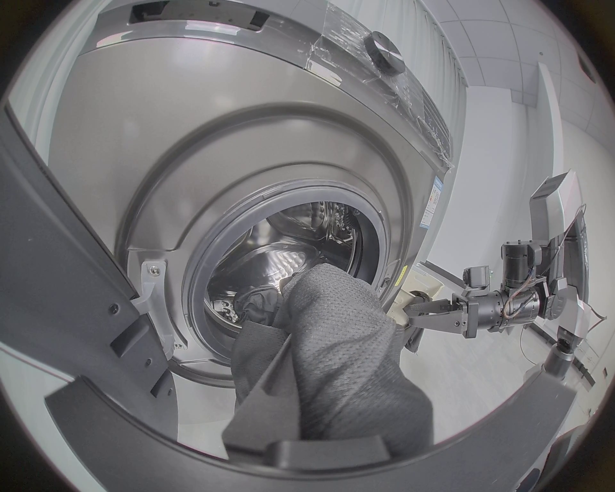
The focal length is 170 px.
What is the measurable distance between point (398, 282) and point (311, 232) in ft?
1.038

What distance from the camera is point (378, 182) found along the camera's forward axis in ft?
0.680

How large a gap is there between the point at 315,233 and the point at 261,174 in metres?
0.444

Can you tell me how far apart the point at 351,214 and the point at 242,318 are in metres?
0.336

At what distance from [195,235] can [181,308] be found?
0.086 meters

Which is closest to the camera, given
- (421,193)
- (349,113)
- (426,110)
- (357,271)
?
(349,113)

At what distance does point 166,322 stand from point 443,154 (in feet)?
1.619

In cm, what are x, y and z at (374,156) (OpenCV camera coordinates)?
(8.3, -11.1, 18.5)

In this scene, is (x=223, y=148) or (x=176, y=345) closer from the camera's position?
(x=223, y=148)

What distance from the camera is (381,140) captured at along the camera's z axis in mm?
169

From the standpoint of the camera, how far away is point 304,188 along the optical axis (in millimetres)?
156

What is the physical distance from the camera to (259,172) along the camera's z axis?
5.37 inches

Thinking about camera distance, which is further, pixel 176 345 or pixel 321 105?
pixel 176 345

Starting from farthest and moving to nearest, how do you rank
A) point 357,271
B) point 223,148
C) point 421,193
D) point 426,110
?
point 357,271
point 421,193
point 426,110
point 223,148

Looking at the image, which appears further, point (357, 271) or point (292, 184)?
point (357, 271)

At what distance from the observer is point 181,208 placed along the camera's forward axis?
4.50 inches

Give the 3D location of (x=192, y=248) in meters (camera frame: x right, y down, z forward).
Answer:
(-0.102, 0.002, 0.130)

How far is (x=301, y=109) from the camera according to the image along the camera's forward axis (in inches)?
4.63

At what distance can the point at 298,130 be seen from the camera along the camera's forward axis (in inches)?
5.25

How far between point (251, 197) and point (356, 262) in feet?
0.896

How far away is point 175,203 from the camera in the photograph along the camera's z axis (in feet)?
0.361

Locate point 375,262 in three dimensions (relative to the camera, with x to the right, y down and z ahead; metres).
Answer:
(0.123, 0.030, 0.290)

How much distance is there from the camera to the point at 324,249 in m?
0.574
